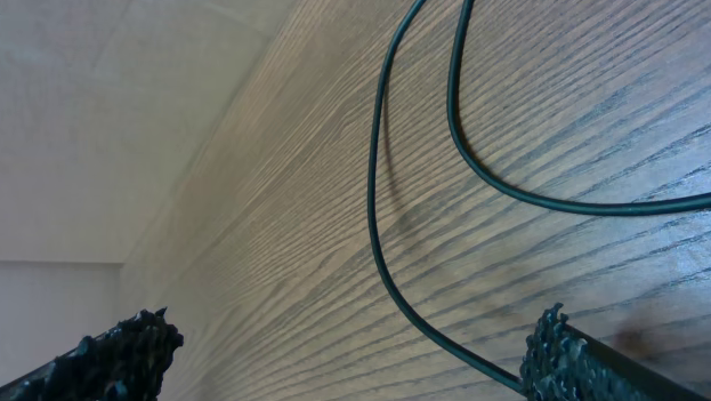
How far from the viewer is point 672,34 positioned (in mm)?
130

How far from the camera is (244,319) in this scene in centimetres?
36.5

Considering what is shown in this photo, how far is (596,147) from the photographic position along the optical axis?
144 millimetres

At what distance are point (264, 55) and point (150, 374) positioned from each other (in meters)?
0.378

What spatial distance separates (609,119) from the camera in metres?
0.142

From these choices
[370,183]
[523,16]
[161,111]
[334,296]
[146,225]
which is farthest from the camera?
[146,225]

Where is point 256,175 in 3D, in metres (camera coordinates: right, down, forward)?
(-0.103, -0.026, 0.382)

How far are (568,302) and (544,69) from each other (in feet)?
0.328

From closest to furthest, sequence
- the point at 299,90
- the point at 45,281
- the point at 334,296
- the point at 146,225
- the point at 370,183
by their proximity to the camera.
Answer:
the point at 370,183
the point at 334,296
the point at 299,90
the point at 146,225
the point at 45,281

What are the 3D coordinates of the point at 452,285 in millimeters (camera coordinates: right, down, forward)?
(49, 43, 187)

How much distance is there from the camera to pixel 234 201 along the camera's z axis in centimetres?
42.1

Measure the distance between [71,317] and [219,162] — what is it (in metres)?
0.744

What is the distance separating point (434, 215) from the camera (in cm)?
20.1

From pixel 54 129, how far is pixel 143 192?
7.33 inches

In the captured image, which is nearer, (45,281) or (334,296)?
(334,296)

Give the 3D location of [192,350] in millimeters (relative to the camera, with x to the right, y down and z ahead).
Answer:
(-210, 193, 474)

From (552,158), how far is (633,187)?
3.2cm

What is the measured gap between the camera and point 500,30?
18.3 centimetres

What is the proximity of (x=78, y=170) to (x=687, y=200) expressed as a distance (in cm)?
67.8

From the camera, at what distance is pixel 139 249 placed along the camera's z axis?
81.0cm

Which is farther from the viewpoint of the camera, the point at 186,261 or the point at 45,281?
the point at 45,281

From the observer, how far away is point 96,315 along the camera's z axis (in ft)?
3.010

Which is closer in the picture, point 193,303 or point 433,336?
point 433,336
